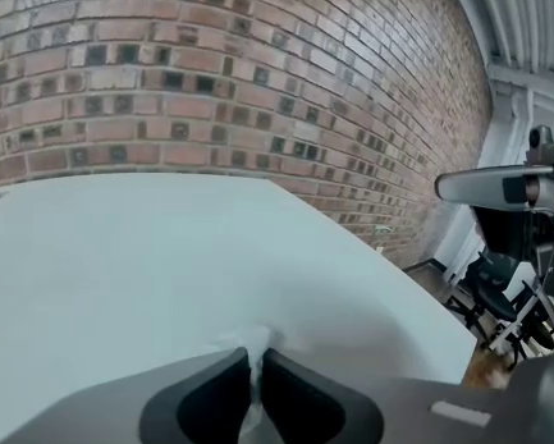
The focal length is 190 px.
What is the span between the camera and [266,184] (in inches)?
21.01

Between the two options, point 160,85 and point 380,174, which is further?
point 380,174

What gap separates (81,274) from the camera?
0.117m

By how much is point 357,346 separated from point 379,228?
114.7cm

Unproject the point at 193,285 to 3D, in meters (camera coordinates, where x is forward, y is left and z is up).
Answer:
(0.150, 0.072, -0.054)

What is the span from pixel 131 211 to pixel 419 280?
2529mm

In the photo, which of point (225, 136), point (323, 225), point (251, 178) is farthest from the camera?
point (251, 178)

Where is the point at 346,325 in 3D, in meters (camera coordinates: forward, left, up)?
(0.151, -0.063, -0.089)

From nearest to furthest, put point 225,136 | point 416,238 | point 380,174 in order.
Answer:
point 225,136, point 380,174, point 416,238

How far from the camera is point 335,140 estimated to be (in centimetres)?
68.9

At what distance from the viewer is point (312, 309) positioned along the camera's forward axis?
16.1 cm

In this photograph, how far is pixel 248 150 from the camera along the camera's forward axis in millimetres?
551

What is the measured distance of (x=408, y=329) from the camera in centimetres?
16.0

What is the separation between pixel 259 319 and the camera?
5.38 inches

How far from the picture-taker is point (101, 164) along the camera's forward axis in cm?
35.9

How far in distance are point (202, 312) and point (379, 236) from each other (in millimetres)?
1280

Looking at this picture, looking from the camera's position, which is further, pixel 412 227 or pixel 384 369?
pixel 412 227

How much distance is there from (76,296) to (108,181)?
1.129 feet

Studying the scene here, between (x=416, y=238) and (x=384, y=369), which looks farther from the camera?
(x=416, y=238)

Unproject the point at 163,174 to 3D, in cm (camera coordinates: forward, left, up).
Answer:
(43.1, 27.8, 12.6)

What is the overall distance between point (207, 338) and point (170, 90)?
0.521 meters

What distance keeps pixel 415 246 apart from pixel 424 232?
6.28 inches

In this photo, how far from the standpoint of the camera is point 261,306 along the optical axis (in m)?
0.150
